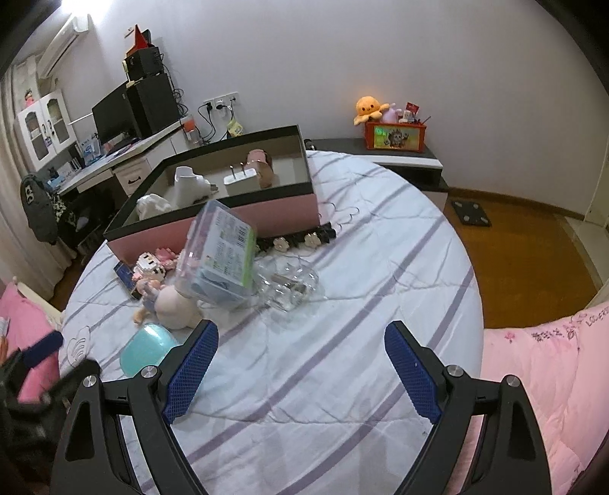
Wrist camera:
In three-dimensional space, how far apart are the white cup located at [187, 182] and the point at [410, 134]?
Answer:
1158 millimeters.
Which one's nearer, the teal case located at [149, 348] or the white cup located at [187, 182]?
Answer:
The teal case.
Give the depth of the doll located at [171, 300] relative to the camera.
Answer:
175 millimeters.
